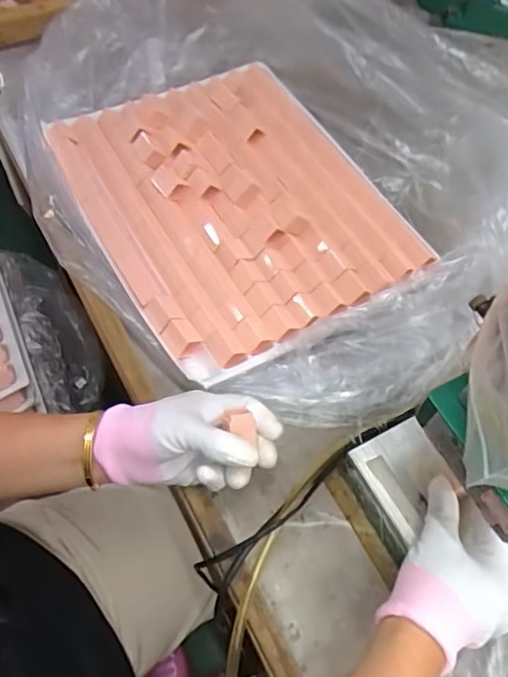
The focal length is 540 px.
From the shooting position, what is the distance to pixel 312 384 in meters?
0.508

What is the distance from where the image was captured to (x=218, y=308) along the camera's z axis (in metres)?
0.532

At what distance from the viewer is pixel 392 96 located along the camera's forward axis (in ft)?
2.292

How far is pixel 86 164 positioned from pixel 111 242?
12.5 centimetres

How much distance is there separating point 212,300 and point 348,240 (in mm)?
159

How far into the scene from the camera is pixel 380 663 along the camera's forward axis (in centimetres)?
34.3

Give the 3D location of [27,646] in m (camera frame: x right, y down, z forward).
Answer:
(-0.132, 0.179, 0.317)

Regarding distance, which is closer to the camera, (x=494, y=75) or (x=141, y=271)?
(x=141, y=271)

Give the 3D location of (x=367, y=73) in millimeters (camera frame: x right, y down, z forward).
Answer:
(143, -335, 687)

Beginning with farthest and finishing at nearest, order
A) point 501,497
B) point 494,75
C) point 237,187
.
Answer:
point 494,75
point 237,187
point 501,497

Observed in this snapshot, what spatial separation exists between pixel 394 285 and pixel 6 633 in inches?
17.04

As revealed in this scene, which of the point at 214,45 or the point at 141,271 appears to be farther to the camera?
the point at 214,45

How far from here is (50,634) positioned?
1.135 feet

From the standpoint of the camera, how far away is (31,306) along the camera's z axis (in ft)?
2.590

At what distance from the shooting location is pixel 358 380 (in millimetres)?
527

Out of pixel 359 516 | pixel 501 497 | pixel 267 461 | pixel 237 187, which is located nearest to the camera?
pixel 501 497

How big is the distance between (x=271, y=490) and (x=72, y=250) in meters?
0.310

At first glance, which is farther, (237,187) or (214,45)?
(214,45)

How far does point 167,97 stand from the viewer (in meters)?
0.684

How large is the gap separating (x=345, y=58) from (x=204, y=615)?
677mm

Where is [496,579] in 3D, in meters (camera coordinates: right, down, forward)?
(0.167, 0.166, 0.375)

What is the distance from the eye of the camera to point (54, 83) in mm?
667

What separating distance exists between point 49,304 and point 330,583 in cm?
60.8
